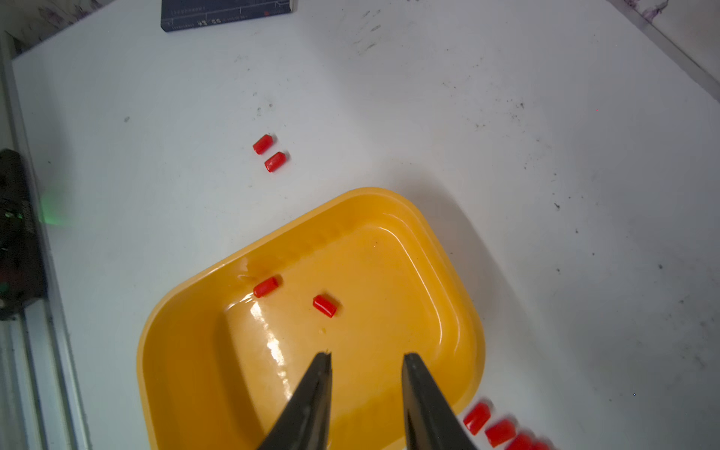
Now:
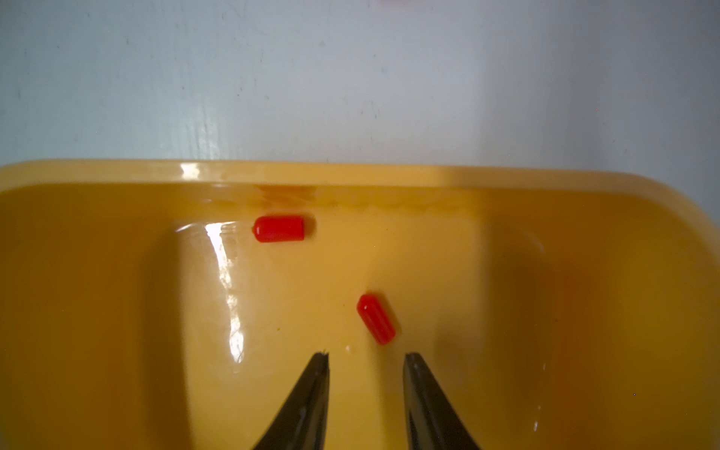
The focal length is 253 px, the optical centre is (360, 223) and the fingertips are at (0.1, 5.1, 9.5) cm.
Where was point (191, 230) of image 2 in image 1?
[229, 309]
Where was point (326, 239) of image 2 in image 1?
[289, 282]
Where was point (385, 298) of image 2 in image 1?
[326, 293]
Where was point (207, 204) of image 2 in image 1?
[230, 289]
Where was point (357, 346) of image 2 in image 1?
[324, 327]
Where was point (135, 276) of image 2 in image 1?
[211, 342]
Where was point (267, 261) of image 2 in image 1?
[266, 306]
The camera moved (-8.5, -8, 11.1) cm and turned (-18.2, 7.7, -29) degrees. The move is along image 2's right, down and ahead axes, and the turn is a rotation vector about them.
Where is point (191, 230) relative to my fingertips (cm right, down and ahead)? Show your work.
Same point in image 1: (229, 309)
Lens distortion: small, but non-square pixels can throw off triangulation
Estimated depth ≈ 12.4 cm
Right of the camera = (x − centre x) × depth ÷ focal length = (191 − 360) × 12.4 ÷ 253 = -8.3 cm
Down from the camera = (y − centre y) × depth ÷ focal length = (230 − 223) × 12.4 ÷ 253 = 0.3 cm
From the fingertips = (right, down, depth) − fingertips = (-8.3, 0.3, 12.4) − (0.1, 5.1, 9.5) = (-8.4, -4.8, 2.9) cm
Between the fingers? no
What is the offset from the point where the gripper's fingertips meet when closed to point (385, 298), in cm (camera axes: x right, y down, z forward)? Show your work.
Same point in image 1: (326, 293)
Lens distortion: small
Corrected for the turn = (326, 293) rotated by (18.2, -7.7, 29) degrees = (283, 181)
Parallax in y = 181 − 298 = -117 px
Pixels from centre = 181 − 223 = -42 px
Depth = (focal length × move down − pixels from centre × move ahead) ÷ parallax = (253 × (-8) − (-42) × 11.1) ÷ (-117) = (-2024 − (-466.2)) ÷ (-117) = -1557.8 ÷ (-117) = 13.3 cm
Right of the camera ≈ 1.3 cm
Down from the camera ≈ 3.6 cm
From the fingertips = (right, down, depth) − fingertips = (1.3, 3.6, 13.3) − (0.1, 5.1, 9.5) = (1.2, -1.5, 3.8) cm
Between the fingers? no
